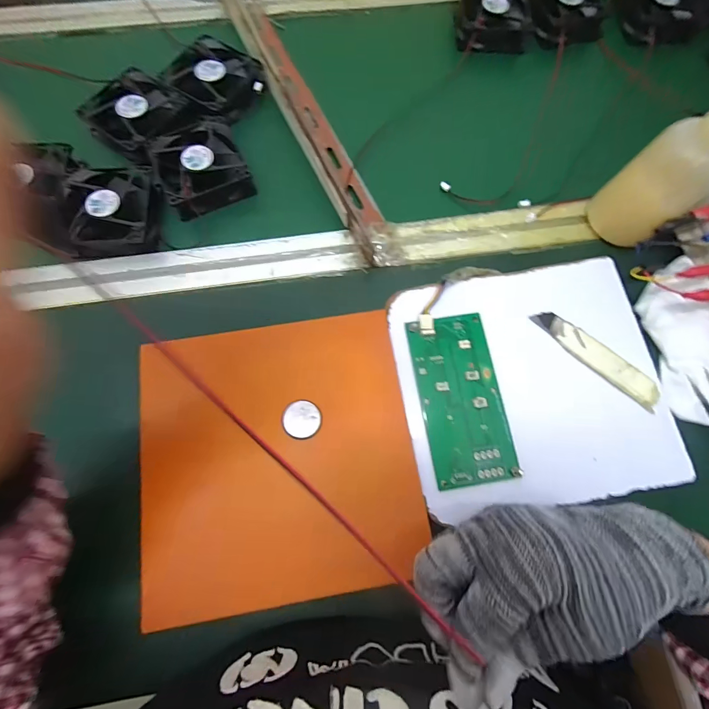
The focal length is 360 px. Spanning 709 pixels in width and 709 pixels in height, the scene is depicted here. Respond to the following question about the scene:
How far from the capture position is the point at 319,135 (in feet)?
1.232

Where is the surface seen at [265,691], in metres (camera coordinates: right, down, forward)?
(-0.049, 0.183, 0.196)

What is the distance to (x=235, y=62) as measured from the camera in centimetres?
37.7

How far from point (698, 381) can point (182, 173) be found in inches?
19.23

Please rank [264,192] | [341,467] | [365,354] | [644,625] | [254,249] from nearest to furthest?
[644,625] → [341,467] → [365,354] → [254,249] → [264,192]

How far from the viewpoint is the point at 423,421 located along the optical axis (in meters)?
0.285

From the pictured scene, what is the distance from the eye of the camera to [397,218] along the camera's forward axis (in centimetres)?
35.5

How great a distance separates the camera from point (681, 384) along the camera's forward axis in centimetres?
30.5

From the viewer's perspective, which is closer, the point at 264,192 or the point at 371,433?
the point at 371,433

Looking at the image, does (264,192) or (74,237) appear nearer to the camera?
(74,237)

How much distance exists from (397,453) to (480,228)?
0.233m

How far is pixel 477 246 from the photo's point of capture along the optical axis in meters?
0.348

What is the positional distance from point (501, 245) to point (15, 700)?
0.453m

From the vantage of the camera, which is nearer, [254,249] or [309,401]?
[309,401]

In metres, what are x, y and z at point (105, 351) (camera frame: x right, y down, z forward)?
(-0.277, -0.004, 0.402)

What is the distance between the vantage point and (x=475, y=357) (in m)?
0.296

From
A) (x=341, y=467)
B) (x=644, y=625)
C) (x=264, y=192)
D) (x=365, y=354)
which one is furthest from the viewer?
(x=264, y=192)

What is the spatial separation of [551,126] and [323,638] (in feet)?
1.735

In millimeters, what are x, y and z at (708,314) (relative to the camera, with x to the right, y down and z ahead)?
(296, -34, 302)

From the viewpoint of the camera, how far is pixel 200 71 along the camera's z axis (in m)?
0.370

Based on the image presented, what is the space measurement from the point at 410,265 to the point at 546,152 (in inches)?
8.35

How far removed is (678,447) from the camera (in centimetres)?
28.2

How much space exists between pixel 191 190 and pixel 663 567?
0.423 metres
